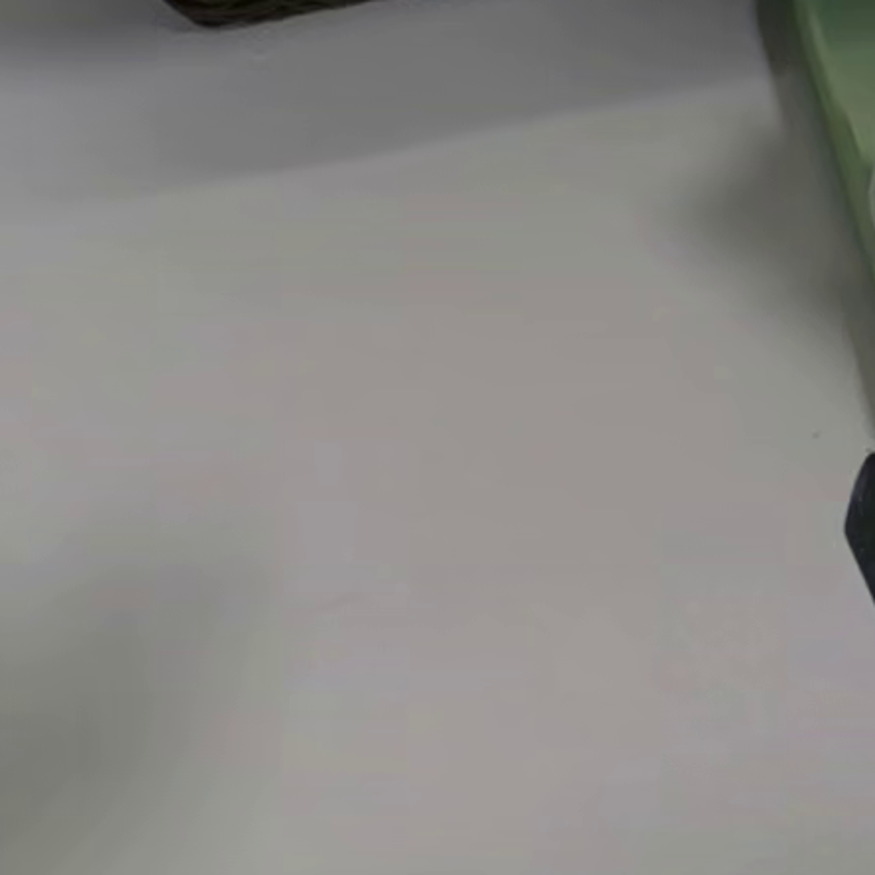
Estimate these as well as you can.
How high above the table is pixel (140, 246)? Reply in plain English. Measured up from the table, pixel (140, 246) is at 0.0 centimeters.
